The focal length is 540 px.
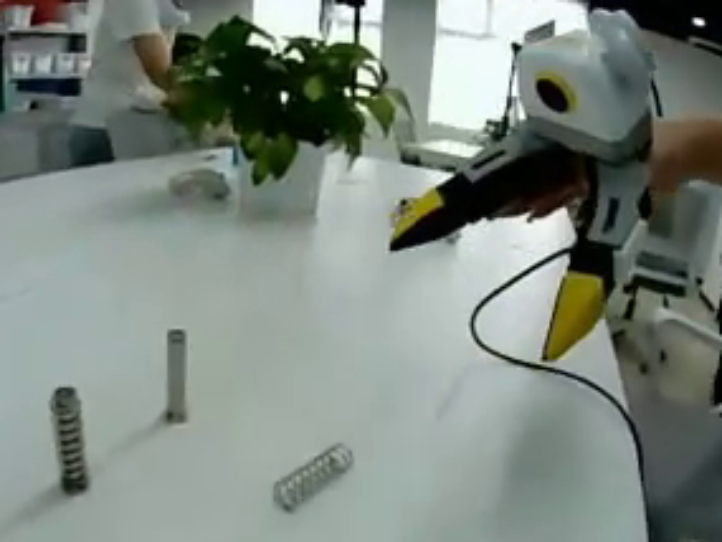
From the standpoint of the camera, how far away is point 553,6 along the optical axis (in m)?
4.839

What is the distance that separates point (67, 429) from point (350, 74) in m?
0.704

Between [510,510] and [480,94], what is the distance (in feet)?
18.366

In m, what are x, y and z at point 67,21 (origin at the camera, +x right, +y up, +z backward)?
(-3.121, 3.069, -5.060)

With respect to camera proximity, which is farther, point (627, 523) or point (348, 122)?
point (348, 122)

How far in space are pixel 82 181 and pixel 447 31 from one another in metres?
5.242

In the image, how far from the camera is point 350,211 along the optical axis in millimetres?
990

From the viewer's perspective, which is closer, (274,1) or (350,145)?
(350,145)

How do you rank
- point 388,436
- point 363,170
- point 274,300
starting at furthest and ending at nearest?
1. point 363,170
2. point 274,300
3. point 388,436

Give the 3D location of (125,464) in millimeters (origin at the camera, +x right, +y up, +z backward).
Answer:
(-125, -104, -254)

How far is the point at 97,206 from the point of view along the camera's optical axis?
821 mm

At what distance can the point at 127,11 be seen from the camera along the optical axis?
136.8 cm

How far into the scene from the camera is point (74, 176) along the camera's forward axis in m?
1.115

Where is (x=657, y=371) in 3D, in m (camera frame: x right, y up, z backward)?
(1.600, -0.434, -2.491)

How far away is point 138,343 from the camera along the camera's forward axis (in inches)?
15.27

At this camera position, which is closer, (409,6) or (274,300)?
(274,300)

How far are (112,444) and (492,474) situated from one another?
229 mm

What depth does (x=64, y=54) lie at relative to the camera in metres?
4.945

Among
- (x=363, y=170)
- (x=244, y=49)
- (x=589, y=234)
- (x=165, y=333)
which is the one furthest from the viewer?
(x=363, y=170)

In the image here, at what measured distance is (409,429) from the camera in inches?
13.38

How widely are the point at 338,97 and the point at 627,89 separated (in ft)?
1.954

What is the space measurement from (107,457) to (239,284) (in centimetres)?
30.1

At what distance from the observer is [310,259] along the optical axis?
66.5 cm
